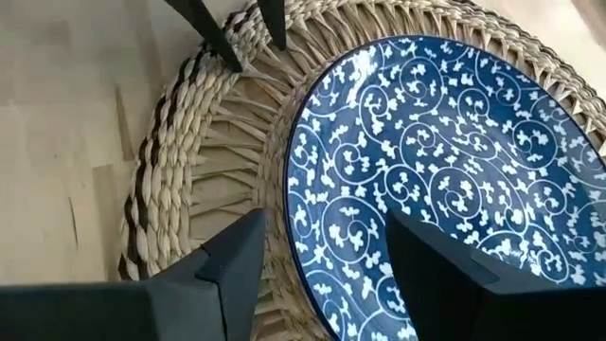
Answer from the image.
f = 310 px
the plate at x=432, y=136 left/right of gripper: right
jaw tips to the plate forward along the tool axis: 98 millimeters
